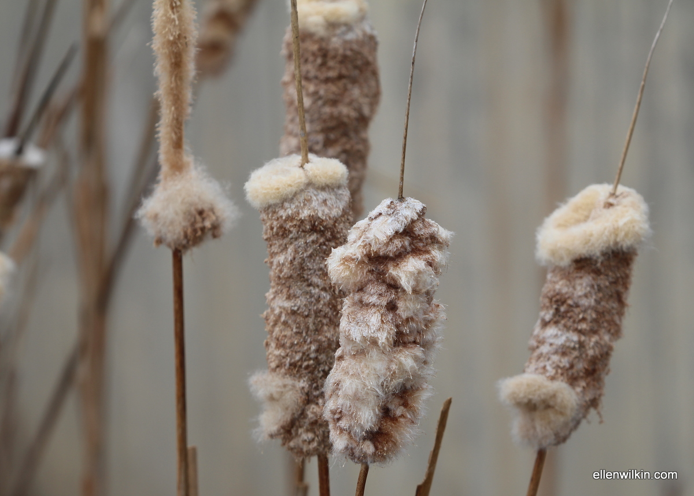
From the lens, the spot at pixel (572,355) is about 34.9 centimetres away.
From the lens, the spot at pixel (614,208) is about 34.2 centimetres away.
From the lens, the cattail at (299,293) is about 31.5 centimetres away.
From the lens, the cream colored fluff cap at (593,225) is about 34.0 centimetres away.
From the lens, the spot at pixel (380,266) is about 28.4 centimetres away.
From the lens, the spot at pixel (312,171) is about 30.9 centimetres away.
